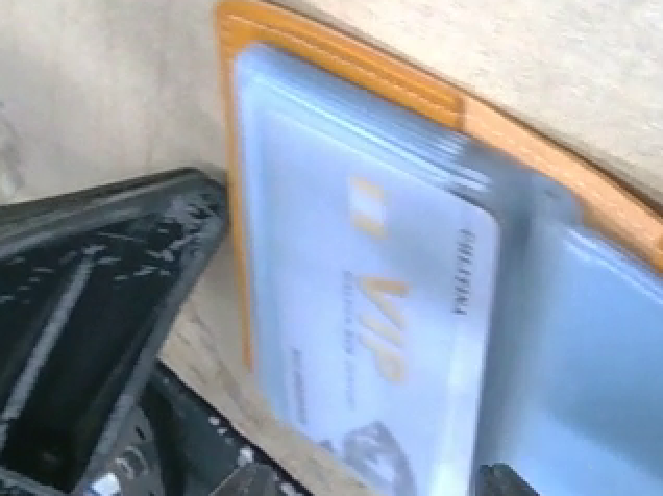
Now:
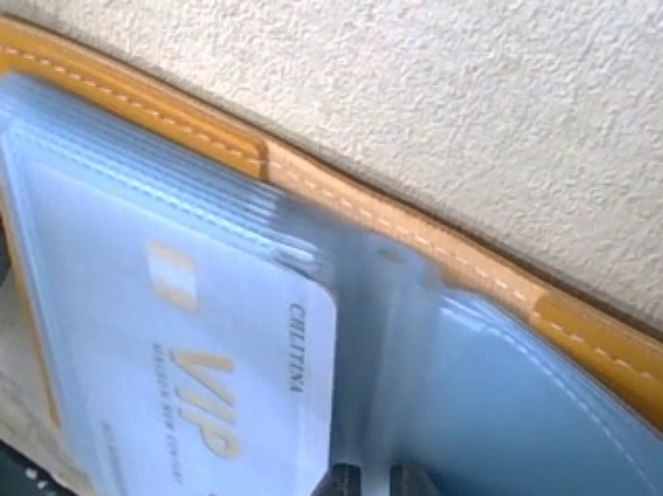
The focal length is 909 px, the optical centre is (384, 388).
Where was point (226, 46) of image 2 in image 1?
[412, 4]
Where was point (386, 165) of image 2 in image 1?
[532, 98]
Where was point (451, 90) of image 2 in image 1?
[586, 26]
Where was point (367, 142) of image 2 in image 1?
[518, 78]
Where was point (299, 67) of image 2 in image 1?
[467, 16]
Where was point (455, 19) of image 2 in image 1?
out of view
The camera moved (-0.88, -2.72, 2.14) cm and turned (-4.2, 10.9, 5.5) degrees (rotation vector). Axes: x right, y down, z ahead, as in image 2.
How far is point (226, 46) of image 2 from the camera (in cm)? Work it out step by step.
Match in image 1: (412, 4)
Lens distortion: small
With the camera's turn undone = (412, 4) rotated by (4.2, -10.9, -5.5) degrees = (193, -77)
Shift in y = -77 - 46 = -123 px
Pixels from centre = -77 - 388 = -465 px
Depth = (focal length * move down - pixels from centre * move ahead) / shift = (909 * (-2.72) - (-465) * 2.14) / (-123) = (-2472.48 - (-995.1)) / (-123) = -1477.38 / (-123) = 12.0 cm
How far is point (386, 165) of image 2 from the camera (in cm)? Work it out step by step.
Match in image 1: (532, 98)
Lens distortion: small
With the camera's turn undone = (532, 98) rotated by (4.2, -10.9, -5.5) degrees = (327, 21)
Shift in y = 21 - 165 = -144 px
Pixels from centre = 21 - 388 = -367 px
Depth = (focal length * move down - pixels from centre * move ahead) / shift = (909 * (-2.72) - (-367) * 2.14) / (-144) = (-2472.48 - (-785.38)) / (-144) = -1687.1 / (-144) = 11.7 cm
